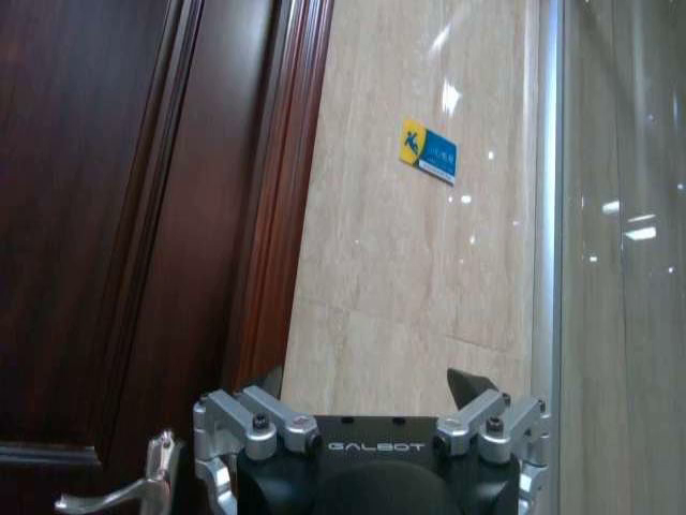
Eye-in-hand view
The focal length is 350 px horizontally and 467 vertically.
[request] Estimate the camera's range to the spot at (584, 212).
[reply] 80.5 cm
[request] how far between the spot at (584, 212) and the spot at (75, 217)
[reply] 98.5 cm
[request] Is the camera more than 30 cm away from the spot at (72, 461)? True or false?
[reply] true
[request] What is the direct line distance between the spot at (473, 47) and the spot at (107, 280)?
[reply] 71.8 cm
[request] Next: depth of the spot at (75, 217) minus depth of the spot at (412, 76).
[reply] -15.1 cm
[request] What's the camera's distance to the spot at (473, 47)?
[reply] 70.0 cm
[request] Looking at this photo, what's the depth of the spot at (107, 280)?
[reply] 48.2 cm
